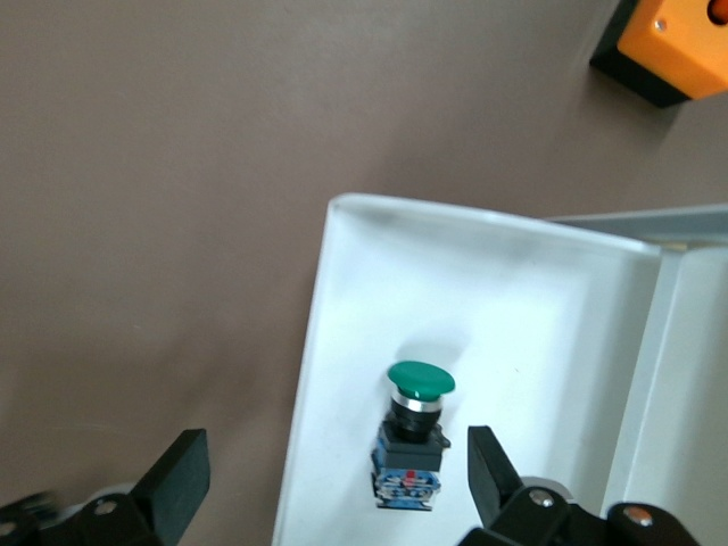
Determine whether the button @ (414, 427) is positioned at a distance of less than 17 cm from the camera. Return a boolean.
False
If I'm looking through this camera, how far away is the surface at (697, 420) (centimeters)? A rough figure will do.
Along the camera's viewing axis, the surface at (697, 420) is 19 cm out.
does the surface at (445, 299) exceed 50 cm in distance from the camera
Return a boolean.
False
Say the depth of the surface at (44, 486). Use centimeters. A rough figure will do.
The range from the camera to the surface at (44, 486) is 33 cm.
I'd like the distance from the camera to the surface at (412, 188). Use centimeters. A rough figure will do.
The z-distance from the camera to the surface at (412, 188) is 34 cm.
